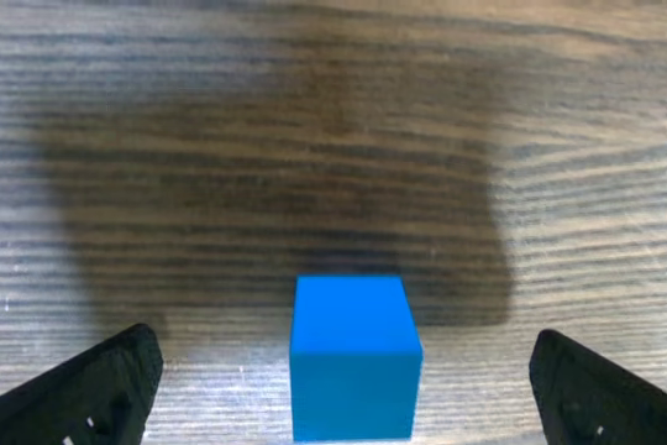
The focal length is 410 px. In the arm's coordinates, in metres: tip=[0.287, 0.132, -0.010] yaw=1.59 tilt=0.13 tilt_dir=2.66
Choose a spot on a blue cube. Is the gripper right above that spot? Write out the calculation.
Blue cube: pixel (355, 352)
Spot straight below the gripper: (345, 350)
Offset right in the image ≈ 0.001 m
Offset up in the image ≈ 0.016 m
Image right, in the arm's axes = (cos(yaw), sin(yaw)) = (cos(1.59), sin(1.59)) = (-0.019, 1.000)
Image up, in the arm's axes = (-sin(yaw), cos(yaw)) = (-1.000, -0.019)
Move = offset right × image right + offset up × image up = 0.001 × (-0.019, 1.000) + 0.016 × (-1.000, -0.019) = (-0.016, 0.001) m
Goal = tip + move = (0.287, 0.132) + (-0.016, 0.001) = (0.271, 0.133) m
Length of the move = √((-0.016)² + 0.001²) = 0.016 m
Lined up (within 0.02 m)? 0.016 < 0.02, so yes
